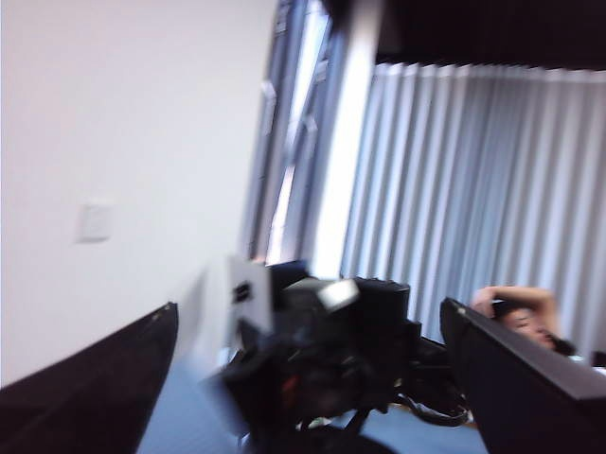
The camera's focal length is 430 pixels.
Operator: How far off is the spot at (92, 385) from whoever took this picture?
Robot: It's about 8.7 cm away.
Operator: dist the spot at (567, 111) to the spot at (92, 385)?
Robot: approx 332.0 cm
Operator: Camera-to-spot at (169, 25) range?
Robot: About 116.8 cm from the camera.
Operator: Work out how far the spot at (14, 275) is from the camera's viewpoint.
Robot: Approximately 86.2 cm.
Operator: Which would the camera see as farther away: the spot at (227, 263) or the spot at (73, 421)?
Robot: Looks like the spot at (227, 263).
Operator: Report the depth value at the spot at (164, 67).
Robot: About 117.8 cm from the camera.
